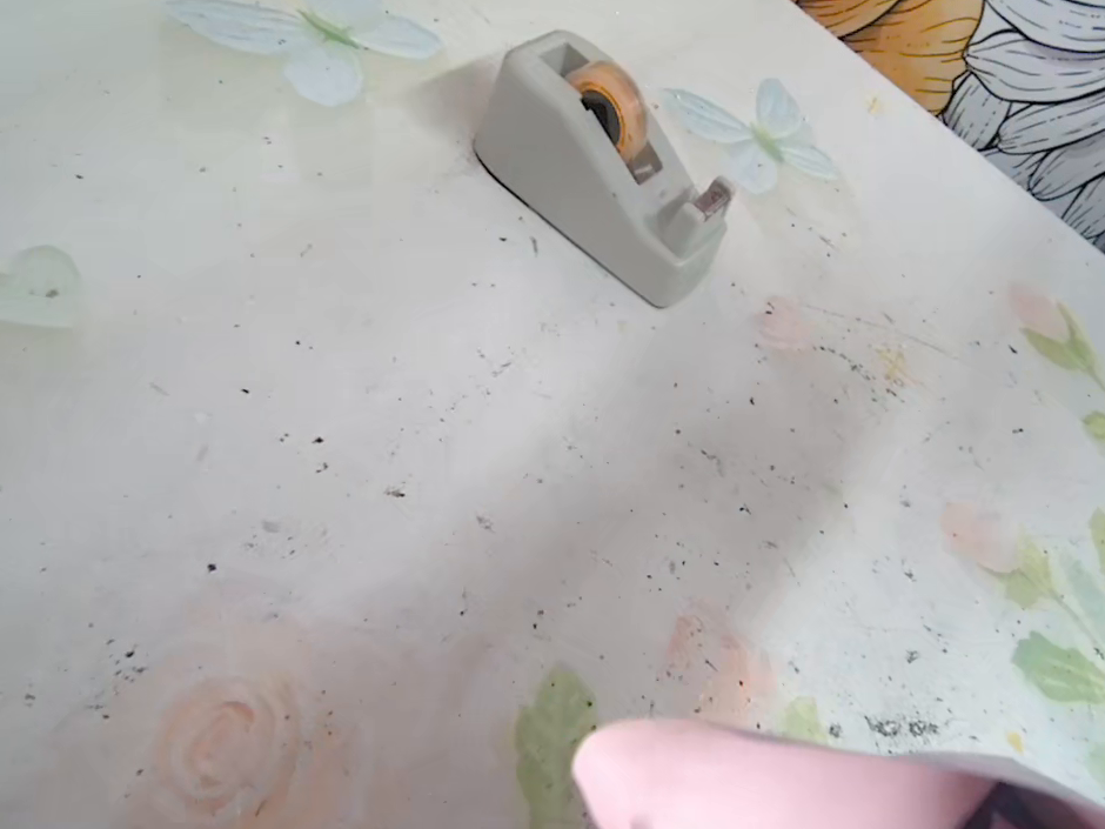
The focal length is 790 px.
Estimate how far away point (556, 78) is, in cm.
33.8
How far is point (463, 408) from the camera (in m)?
0.297
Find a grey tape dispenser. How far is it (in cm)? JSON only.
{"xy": [601, 160], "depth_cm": 33.9}
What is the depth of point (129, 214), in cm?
28.8
